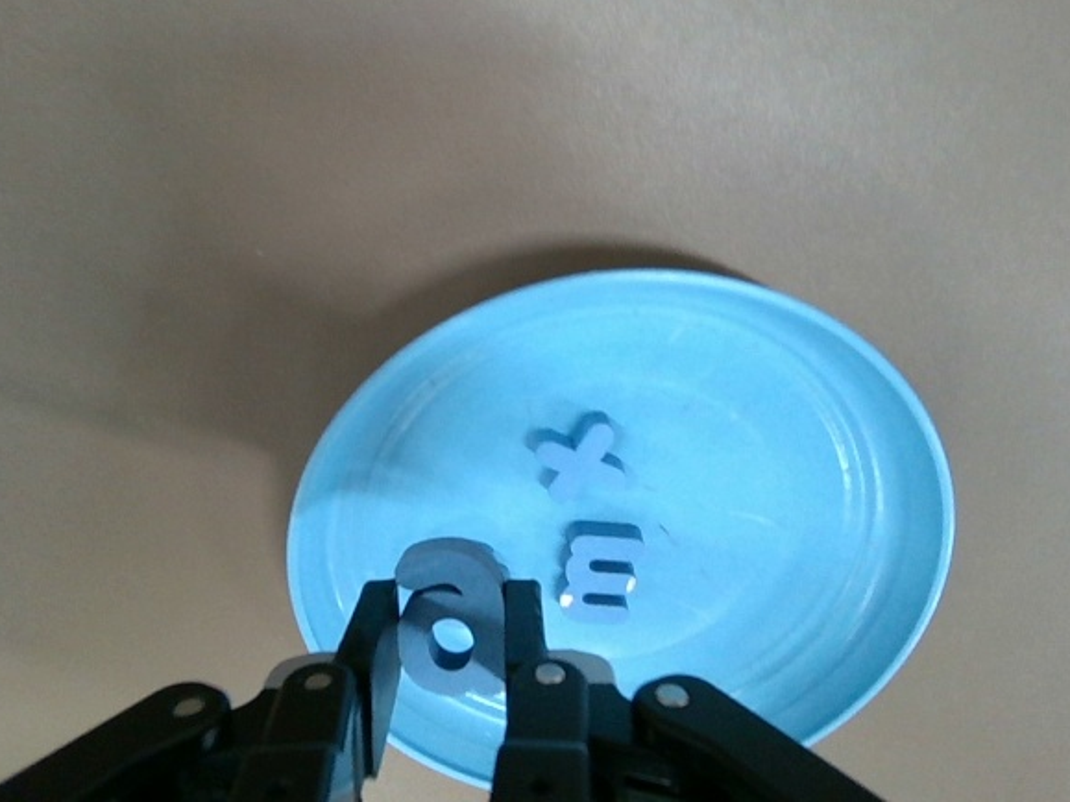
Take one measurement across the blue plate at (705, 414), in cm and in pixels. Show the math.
Real size ≈ 18.1 cm
Edge pixels: (329, 428), (950, 545)
Size in the image = √((950 − 329)² + (545 − 428)²) = 632 px
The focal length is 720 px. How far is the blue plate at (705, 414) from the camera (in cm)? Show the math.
Distance = focal length × real size ÷ size in the image = 720 × 18.1 ÷ 632 = 20.6 cm
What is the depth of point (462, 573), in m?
0.147
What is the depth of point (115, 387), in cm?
21.1
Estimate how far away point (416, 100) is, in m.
0.180
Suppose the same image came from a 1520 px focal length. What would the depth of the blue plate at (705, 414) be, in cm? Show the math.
Distance = focal length × real size ÷ size in the image = 1520 × 18.1 ÷ 632 = 43.5 cm
